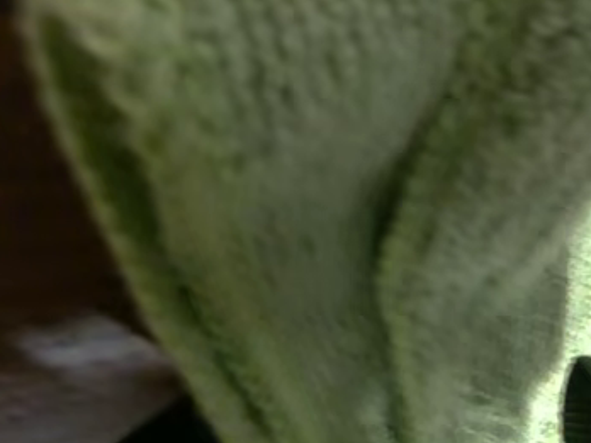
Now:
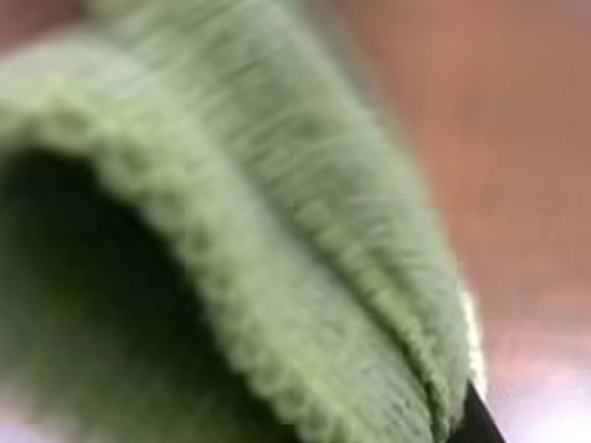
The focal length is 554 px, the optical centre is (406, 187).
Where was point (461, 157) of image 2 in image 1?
out of view
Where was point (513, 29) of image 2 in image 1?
out of view
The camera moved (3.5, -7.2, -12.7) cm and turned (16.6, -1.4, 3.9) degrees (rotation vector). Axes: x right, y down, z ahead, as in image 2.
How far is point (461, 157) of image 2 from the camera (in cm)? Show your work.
Match in image 1: out of view, so can't triangulate
Depth ≈ 25.4 cm
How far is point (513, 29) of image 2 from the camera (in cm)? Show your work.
Match in image 1: out of view, so can't triangulate
Depth ≈ 26.7 cm
